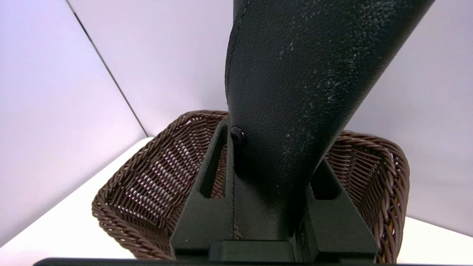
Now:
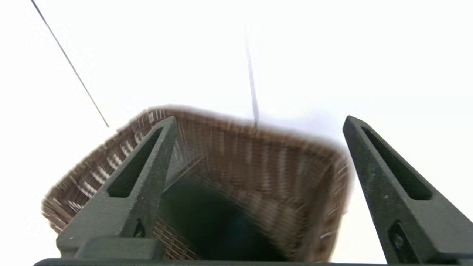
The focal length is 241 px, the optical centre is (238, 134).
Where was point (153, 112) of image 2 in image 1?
[189, 114]
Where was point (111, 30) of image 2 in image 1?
[146, 37]
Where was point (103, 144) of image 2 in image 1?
[143, 146]
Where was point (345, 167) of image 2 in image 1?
[403, 158]
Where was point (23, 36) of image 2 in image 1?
[70, 52]
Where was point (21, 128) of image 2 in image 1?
[71, 137]
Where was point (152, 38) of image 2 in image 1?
[185, 40]
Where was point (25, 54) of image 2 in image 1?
[72, 69]
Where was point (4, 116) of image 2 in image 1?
[57, 127]
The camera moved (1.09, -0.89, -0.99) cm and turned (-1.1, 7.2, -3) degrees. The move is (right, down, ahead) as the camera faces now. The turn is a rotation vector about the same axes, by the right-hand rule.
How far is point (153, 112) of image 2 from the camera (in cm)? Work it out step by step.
Same point in image 1: (189, 114)
Lens distortion: small
Without the rotation = (189, 114) rotated by (1.1, -7.2, 3) degrees = (158, 105)
Parallax in y = 105 - 112 = -7 px, too small to triangulate
Depth ≈ 36.7 cm
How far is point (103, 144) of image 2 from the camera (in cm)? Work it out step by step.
Same point in image 1: (143, 146)
Lens distortion: small
Without the rotation = (143, 146) rotated by (1.1, -7.2, 3) degrees = (106, 136)
Parallax in y = 136 - 144 = -8 px, too small to triangulate
Depth ≈ 32.2 cm
